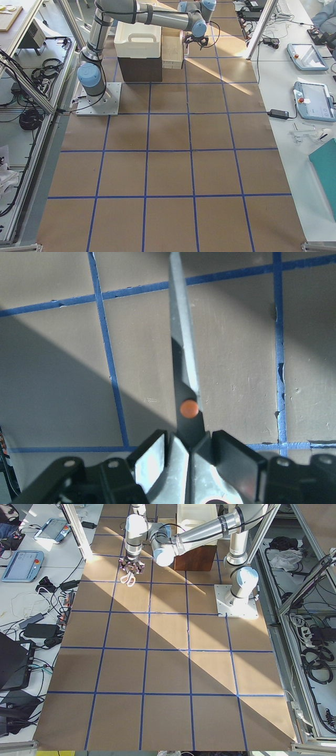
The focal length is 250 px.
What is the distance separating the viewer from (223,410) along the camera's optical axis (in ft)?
1.150

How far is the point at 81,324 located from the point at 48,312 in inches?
2.16

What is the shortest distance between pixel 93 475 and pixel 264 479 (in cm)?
7.2

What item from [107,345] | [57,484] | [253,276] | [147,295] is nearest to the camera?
[57,484]

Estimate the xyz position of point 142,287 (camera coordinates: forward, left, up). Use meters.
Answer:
(0.331, 0.040, 0.121)

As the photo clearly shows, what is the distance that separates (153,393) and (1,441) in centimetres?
30.3

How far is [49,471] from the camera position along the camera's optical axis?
9.6 centimetres

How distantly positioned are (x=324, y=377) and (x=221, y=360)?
0.132 m

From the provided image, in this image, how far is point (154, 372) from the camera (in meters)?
0.357

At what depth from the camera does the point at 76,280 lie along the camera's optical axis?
1.136ft

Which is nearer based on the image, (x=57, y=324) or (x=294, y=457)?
(x=294, y=457)

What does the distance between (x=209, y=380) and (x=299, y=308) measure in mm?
143

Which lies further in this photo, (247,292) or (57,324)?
(57,324)

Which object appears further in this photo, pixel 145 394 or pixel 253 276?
pixel 145 394

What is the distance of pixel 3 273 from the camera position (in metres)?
0.366

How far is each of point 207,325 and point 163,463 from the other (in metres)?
0.228

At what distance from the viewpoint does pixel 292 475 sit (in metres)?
0.091

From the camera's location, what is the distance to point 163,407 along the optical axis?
1.206 ft

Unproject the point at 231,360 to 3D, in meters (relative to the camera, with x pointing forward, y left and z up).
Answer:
(0.331, -0.080, 0.023)

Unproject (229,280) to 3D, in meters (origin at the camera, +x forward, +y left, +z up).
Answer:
(0.308, -0.072, 0.122)

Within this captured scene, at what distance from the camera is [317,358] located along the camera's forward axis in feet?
1.017

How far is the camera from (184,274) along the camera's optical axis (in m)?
0.317

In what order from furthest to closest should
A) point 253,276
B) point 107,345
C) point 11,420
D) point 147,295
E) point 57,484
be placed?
point 11,420
point 107,345
point 147,295
point 253,276
point 57,484
